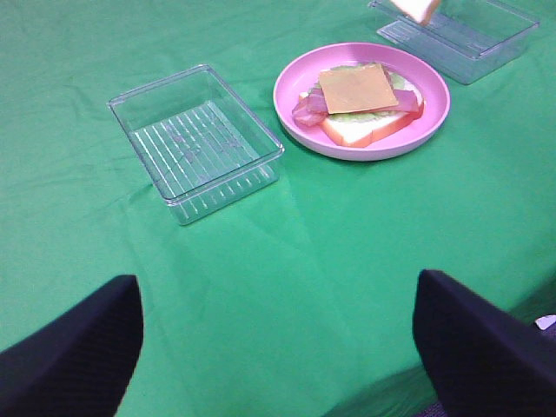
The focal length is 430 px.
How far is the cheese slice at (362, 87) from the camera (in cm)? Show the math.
Real size ≈ 8.1 cm
Edges: (323, 93), (389, 84)
Size in pixels = √((389 - 323)² + (93 - 84)²) = 67 px
Depth = focal length · real size / size in pixels = 430 · 8.1 / 67 = 52.0 cm
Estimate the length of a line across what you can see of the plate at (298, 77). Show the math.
Real size ≈ 20.7 cm
Edges: (274, 101), (449, 101)
Size in pixels = 449 - 274 = 175 px
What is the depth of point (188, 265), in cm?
41.3
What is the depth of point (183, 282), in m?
0.401
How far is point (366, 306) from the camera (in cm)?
37.8
